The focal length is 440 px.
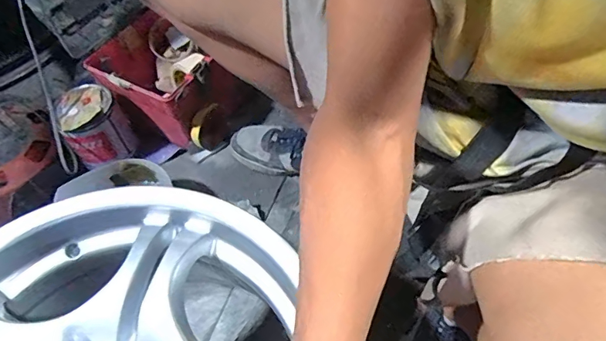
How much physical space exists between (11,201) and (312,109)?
495 millimetres

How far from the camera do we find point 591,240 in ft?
0.937

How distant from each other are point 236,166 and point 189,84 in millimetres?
167

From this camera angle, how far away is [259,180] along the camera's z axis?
2.500 feet

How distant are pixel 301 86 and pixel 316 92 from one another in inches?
0.82

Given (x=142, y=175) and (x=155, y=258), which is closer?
(x=155, y=258)

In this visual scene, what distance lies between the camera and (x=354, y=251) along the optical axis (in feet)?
1.014

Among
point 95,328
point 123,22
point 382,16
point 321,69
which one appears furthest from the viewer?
point 123,22

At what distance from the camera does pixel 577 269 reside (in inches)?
10.96

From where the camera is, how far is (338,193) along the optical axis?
0.308m

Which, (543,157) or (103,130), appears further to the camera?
(103,130)

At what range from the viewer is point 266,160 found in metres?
0.754

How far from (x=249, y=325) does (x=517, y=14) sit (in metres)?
0.522

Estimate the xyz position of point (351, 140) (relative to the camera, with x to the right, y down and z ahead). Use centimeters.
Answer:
(3.4, -2.1, 31.1)

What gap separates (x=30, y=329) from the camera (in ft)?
1.377

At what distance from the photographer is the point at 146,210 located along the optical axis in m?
0.489

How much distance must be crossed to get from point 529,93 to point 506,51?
0.054m

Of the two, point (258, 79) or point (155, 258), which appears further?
point (258, 79)

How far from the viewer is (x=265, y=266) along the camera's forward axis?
469 millimetres

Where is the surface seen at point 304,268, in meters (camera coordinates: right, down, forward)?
(0.001, 0.070, 0.315)

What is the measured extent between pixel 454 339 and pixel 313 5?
1.331ft

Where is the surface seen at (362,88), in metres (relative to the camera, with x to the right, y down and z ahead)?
(0.039, -0.054, 0.289)

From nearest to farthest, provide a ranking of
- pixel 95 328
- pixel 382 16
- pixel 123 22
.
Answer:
pixel 382 16 < pixel 95 328 < pixel 123 22
